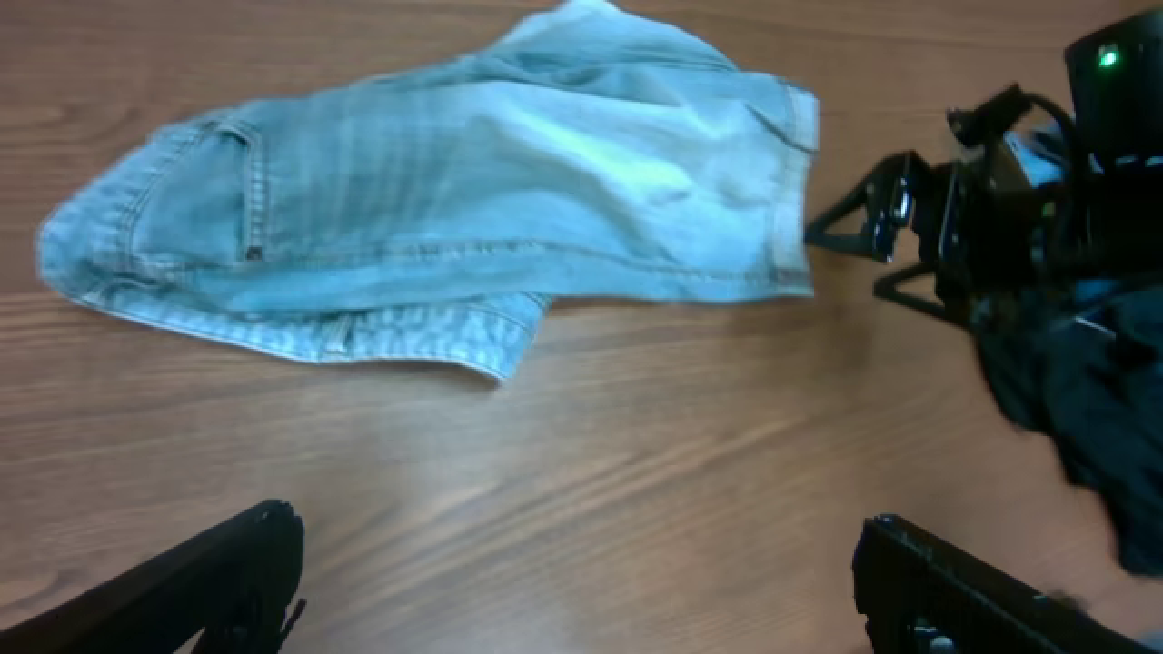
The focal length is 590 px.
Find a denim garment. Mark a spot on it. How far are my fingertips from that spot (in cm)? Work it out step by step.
Where the fingertips would meet: at (577, 537), depth ≈ 9.5 cm
Denim garment: at (366, 220), depth ≈ 35.4 cm
Ahead = object depth − fingertip depth = 35.4 − 9.5 = 25.9 cm
Right of the fingertips ≈ -12.9 cm
Down from the fingertips ≈ -9.8 cm
Total distance = √(ahead² + right² + down²) = √(25.9² + (-12.9)² + (-9.8)²) = 30.5 cm
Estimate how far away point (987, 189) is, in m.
0.36
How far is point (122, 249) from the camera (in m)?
0.29
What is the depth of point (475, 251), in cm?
39.5
